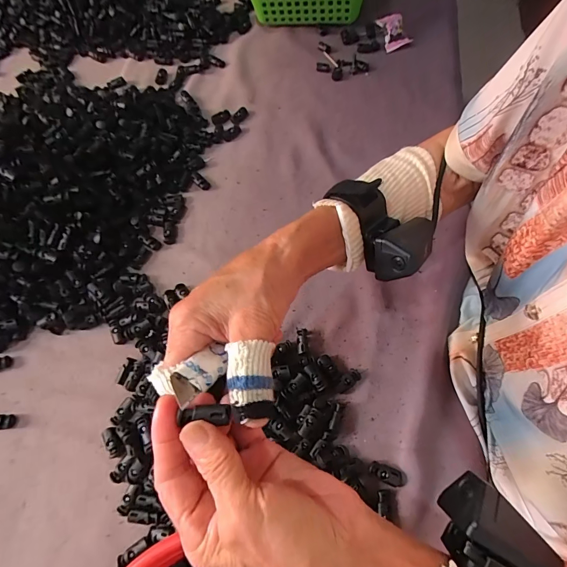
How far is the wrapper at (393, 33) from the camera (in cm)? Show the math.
Endpoints: (387, 15), (400, 49)
True size ≈ 5.8 cm
Size in pixels = √((400 - 387)² + (49 - 15)²) = 36 px
Focal length ≈ 360 px
Distance = focal length · true size / size in pixels = 360 · 5.8 / 36 = 58.0 cm
